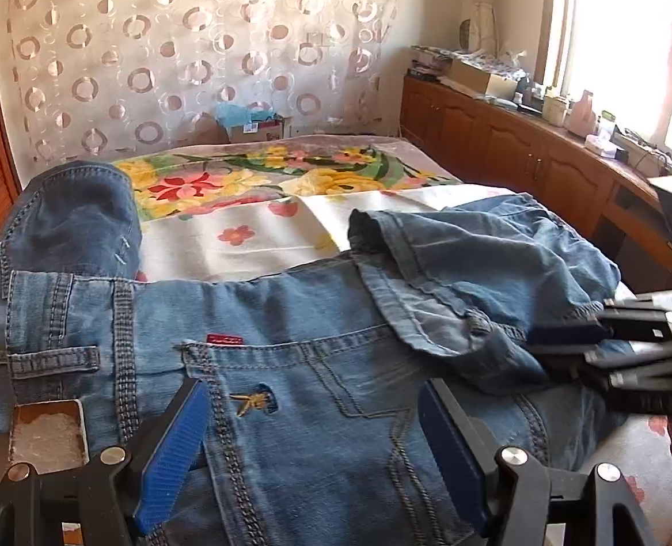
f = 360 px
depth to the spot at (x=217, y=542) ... 9.7 centimetres
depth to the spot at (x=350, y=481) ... 12.5 centimetres
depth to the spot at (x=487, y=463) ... 6.4 centimetres
